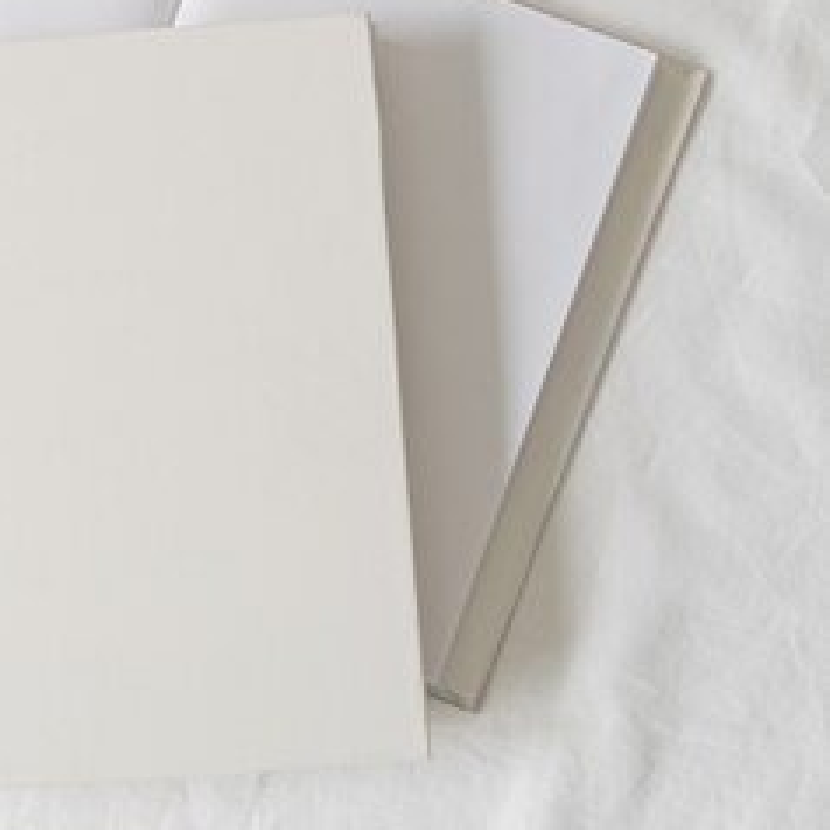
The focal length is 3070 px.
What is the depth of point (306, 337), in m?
0.888
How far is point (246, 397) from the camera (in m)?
0.888
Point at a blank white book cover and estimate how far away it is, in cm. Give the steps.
Position in the image: (117, 407)
Opposite edges: (82, 43), (152, 772)
Size in the image = √((152 - 82)² + (772 - 43)²) = 732 px
Real size ≈ 21.2 cm
Distance = focal length × real size / size in the image = 3070 × 21.2 / 732 = 88.9 cm
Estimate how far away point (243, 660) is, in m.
0.888
